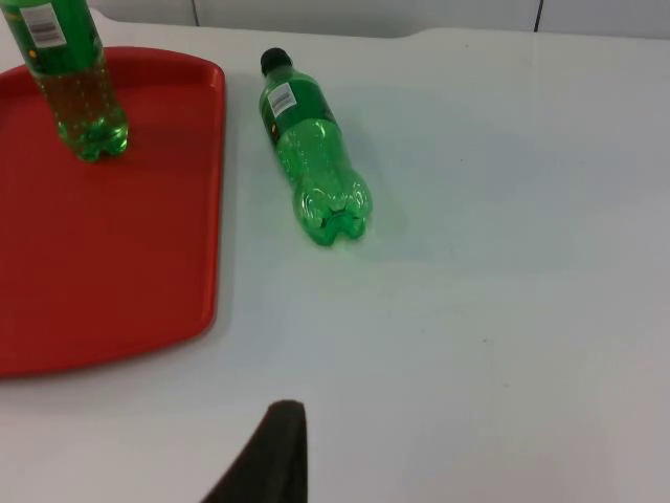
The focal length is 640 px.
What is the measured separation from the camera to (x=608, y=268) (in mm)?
491

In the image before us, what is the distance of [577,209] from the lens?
534mm

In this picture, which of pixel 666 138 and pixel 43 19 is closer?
pixel 43 19

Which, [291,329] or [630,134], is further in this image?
[630,134]

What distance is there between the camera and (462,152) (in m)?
0.59

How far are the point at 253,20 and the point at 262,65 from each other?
16.4 centimetres

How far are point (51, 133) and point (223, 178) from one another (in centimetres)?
18.8

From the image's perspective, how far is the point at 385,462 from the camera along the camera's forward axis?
0.40 meters

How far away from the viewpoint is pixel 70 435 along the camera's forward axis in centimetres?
41.8

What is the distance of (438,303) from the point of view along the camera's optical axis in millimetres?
476

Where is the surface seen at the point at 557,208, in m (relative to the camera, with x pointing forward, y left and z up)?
(0.535, -0.186, 0.052)

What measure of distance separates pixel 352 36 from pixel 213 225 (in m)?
0.35

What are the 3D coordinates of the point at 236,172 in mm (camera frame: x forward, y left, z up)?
(581, 89, 89)

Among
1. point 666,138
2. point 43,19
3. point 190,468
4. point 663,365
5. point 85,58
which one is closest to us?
point 190,468

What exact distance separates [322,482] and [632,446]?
0.19 metres

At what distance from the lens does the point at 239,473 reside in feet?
0.29

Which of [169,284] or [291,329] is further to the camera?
[169,284]

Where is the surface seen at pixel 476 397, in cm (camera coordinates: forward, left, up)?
(42.5, -9.5, -8.5)

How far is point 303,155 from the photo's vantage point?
1.695ft

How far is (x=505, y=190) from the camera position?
1.810 ft

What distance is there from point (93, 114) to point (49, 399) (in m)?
0.26

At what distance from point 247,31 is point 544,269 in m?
0.45

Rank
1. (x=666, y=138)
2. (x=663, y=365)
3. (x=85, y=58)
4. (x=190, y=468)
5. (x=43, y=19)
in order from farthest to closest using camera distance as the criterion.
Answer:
1. (x=666, y=138)
2. (x=85, y=58)
3. (x=43, y=19)
4. (x=663, y=365)
5. (x=190, y=468)
